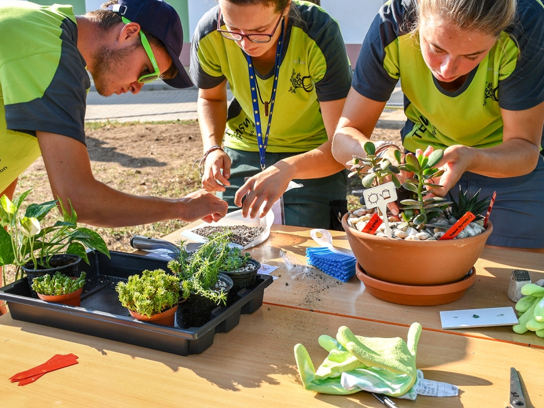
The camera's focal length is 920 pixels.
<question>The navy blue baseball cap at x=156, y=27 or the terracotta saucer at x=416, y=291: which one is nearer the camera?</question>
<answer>the terracotta saucer</answer>
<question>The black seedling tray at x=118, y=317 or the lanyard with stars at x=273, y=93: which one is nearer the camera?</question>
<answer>the black seedling tray</answer>
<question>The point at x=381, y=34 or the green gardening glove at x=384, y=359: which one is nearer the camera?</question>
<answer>the green gardening glove at x=384, y=359</answer>
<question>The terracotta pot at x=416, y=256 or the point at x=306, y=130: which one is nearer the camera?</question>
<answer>the terracotta pot at x=416, y=256</answer>
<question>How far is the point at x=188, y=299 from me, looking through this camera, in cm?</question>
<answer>172.4 centimetres</answer>
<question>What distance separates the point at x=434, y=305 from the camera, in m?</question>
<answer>1.878 metres</answer>
